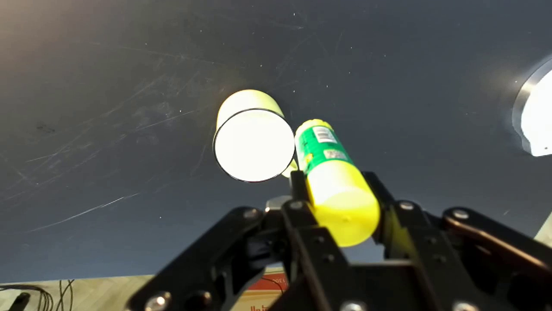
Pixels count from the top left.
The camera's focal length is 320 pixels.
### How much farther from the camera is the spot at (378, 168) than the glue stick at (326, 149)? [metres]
0.345 m.

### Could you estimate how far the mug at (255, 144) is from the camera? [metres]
0.358 m.

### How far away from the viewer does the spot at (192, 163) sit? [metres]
0.458 m.

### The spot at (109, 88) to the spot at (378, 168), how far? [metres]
0.405 m.

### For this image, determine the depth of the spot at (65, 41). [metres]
0.357 m.

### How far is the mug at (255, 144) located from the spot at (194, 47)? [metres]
0.141 m.

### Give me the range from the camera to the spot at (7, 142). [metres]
0.402 m.

